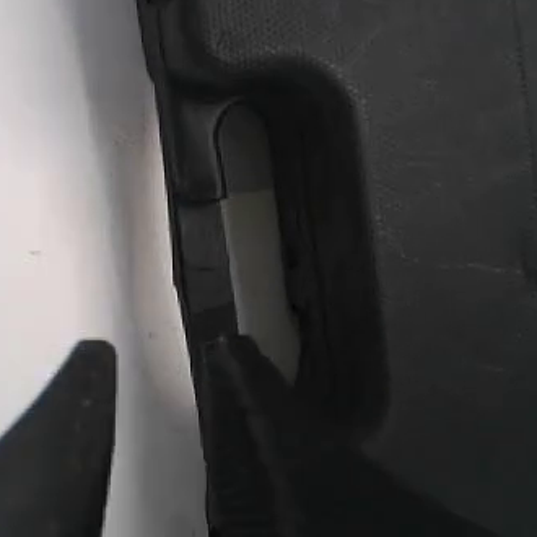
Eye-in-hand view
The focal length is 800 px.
the case at column 458, row 186 L/R of the fingertips: right
the case at column 458, row 186 along-axis offset from fingertips (cm): 11.5
